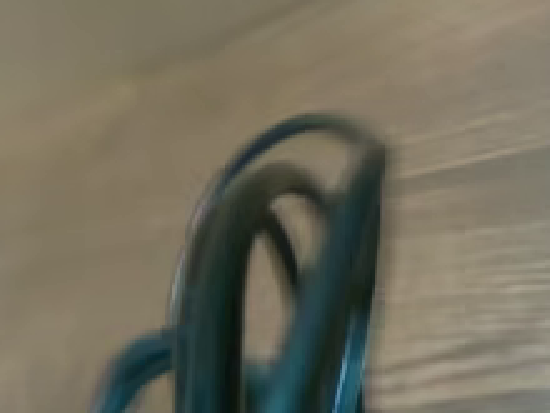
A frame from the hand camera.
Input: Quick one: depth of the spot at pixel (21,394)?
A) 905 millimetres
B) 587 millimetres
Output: B) 587 millimetres
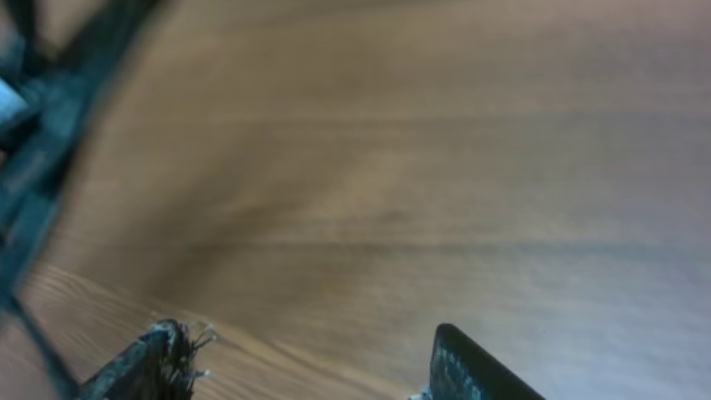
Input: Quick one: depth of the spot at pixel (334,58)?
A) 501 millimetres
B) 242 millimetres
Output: A) 501 millimetres
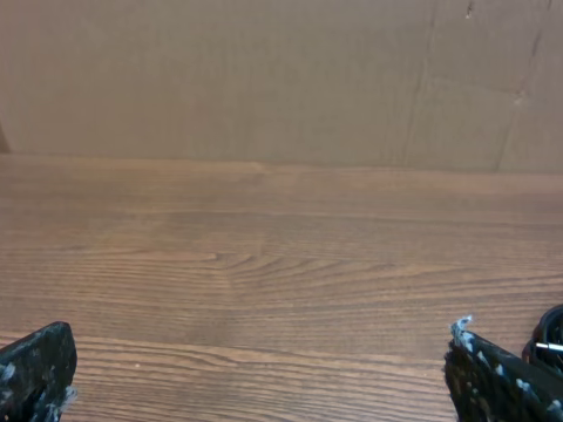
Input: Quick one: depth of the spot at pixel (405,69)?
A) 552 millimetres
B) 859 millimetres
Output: A) 552 millimetres
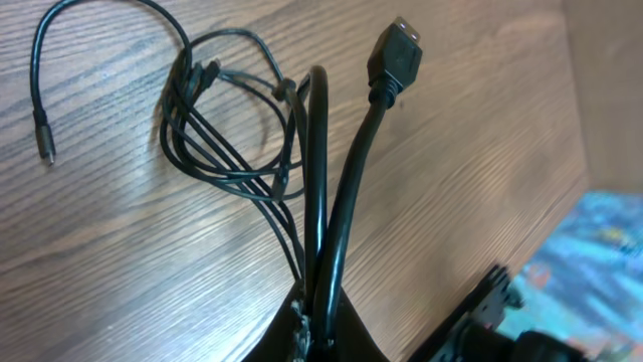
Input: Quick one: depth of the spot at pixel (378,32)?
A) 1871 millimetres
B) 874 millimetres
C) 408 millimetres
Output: C) 408 millimetres
